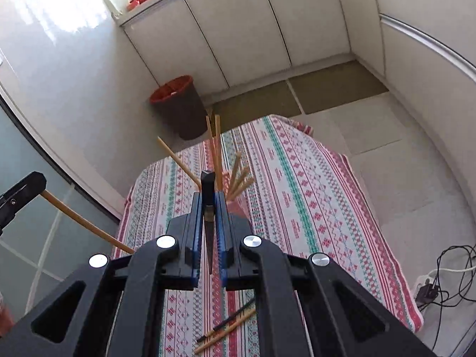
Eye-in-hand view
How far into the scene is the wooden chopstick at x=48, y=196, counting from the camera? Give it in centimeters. 14.8
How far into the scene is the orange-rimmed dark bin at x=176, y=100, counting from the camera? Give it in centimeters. 106.3
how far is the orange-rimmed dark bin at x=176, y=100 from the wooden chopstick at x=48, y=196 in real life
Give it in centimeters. 95.4
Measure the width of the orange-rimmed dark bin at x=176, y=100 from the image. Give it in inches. 8.9
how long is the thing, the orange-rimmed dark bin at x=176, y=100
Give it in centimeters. 36.8
